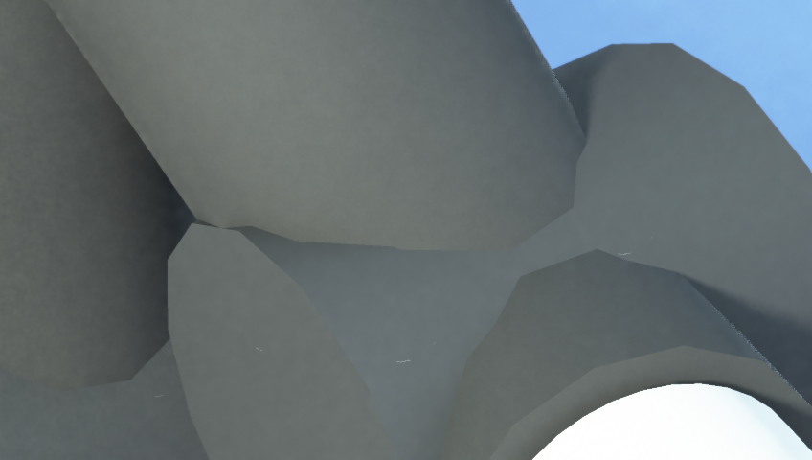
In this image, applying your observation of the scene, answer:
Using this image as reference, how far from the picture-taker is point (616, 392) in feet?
1.20

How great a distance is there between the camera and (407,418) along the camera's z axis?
1.225 feet

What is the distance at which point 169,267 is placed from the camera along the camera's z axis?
435mm

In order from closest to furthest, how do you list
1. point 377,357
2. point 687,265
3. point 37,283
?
point 377,357 < point 687,265 < point 37,283

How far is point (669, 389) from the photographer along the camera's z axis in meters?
0.36

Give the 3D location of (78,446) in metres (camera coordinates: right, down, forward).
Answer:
(-0.076, 0.050, 0.475)

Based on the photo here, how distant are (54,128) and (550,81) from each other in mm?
104

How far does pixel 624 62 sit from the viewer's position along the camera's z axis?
438 millimetres

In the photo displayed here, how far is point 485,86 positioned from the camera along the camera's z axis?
39.0cm

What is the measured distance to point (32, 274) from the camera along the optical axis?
44.9cm

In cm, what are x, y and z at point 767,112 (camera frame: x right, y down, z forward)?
(45.3, -14.7, 256.2)

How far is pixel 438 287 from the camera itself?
0.39m

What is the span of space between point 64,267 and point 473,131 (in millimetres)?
111

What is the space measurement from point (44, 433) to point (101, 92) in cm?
9.0

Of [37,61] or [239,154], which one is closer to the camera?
[239,154]

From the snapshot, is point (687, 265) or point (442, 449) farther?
point (687, 265)

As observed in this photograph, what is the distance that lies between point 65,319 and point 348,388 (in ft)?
0.34

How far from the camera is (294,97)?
37.6cm

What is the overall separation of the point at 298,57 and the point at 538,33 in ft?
7.82

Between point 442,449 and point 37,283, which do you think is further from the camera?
point 37,283

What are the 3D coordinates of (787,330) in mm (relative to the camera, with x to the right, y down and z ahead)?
(77, 20, 414)

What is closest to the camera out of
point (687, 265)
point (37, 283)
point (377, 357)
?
point (377, 357)

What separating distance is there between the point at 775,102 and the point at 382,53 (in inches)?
88.84
